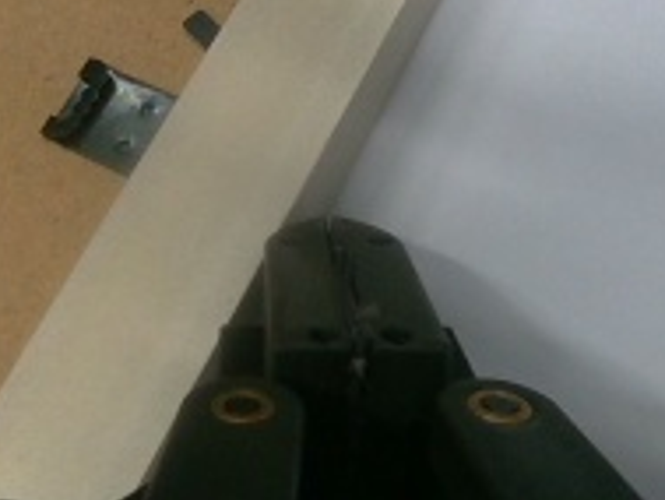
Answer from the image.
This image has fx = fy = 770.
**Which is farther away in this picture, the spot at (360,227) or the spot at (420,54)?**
spot at (420,54)

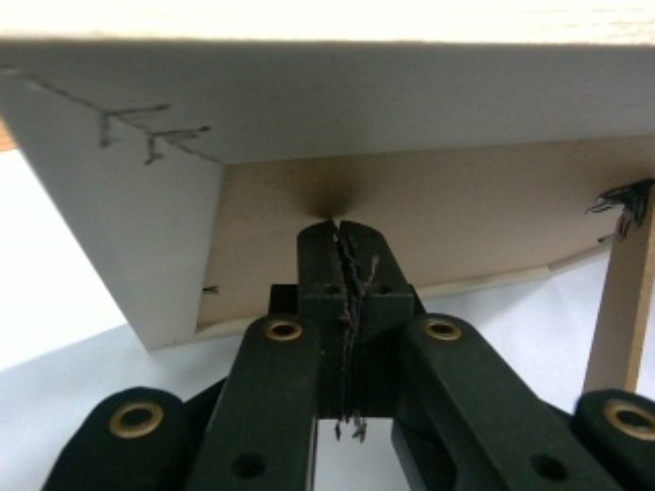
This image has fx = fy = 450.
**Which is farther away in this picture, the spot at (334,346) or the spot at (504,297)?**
spot at (504,297)

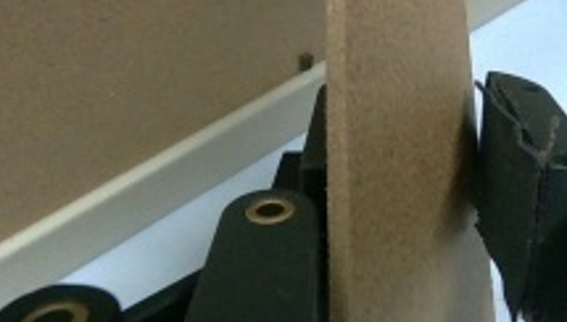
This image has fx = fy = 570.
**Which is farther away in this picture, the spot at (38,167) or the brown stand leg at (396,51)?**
spot at (38,167)

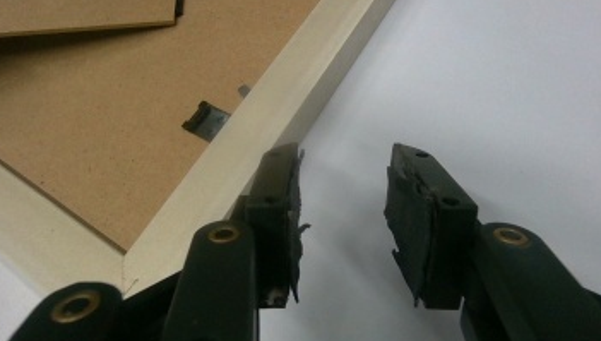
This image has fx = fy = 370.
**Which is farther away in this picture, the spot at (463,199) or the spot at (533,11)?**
spot at (533,11)

